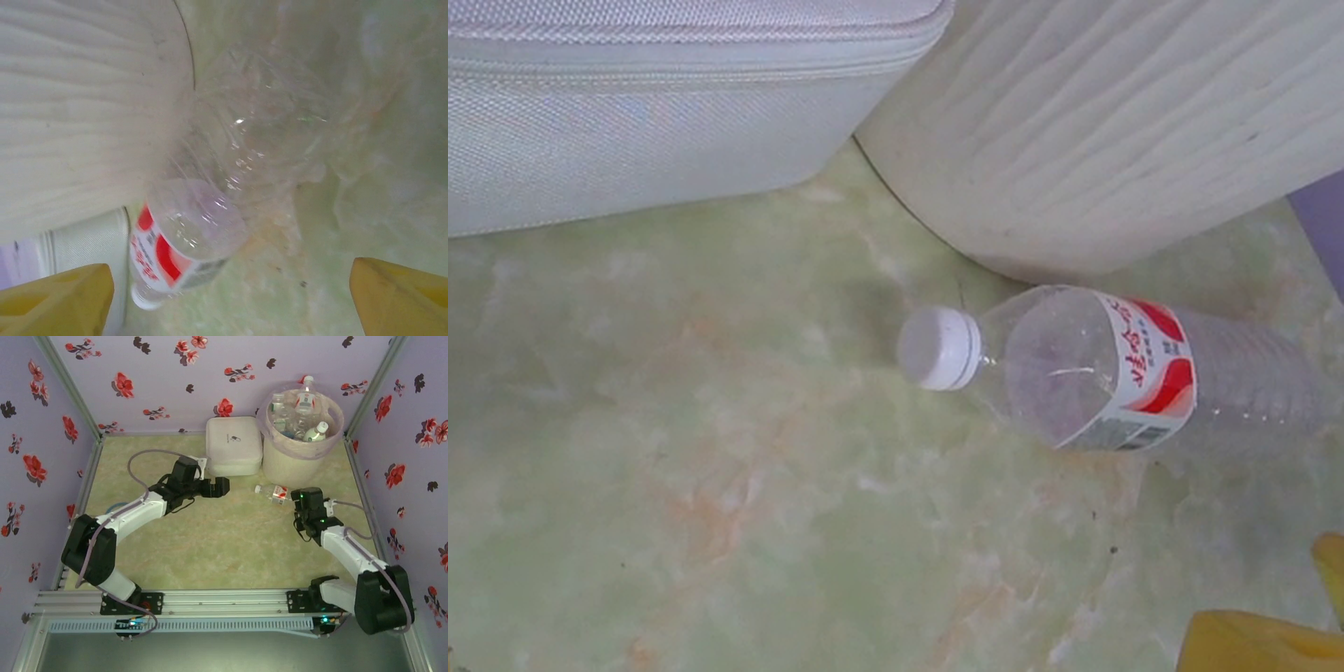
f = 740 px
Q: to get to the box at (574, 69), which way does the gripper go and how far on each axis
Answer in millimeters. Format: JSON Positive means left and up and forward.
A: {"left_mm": 61, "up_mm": 48, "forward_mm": 130}
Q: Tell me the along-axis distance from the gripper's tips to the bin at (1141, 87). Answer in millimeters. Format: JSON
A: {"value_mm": 203}
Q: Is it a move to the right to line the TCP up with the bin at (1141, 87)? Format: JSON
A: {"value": true}
